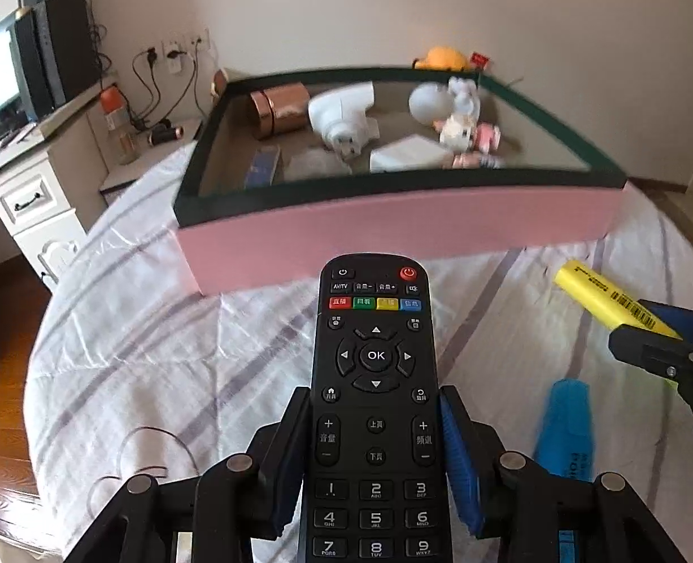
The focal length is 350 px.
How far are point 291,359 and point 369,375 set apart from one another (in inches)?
2.01

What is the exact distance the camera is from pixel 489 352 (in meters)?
0.15

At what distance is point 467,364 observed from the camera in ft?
0.49

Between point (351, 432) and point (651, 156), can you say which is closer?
point (351, 432)

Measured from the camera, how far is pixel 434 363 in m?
0.12

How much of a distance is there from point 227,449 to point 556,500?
11.7 centimetres

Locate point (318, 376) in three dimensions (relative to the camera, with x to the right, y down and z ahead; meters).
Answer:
(-0.010, 0.031, 0.113)

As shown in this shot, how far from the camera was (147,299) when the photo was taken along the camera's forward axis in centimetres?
17.5

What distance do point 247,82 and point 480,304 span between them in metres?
0.30

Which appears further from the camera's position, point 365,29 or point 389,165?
point 365,29

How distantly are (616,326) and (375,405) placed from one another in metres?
0.13

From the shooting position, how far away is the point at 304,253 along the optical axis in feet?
0.57

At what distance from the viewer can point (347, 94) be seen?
25.0 cm

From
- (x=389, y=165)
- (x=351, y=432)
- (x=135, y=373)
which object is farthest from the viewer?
(x=389, y=165)

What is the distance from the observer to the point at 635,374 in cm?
13.6

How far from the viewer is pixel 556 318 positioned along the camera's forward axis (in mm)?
164

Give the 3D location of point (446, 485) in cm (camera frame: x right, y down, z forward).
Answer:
(2.9, 6.0, 8.7)
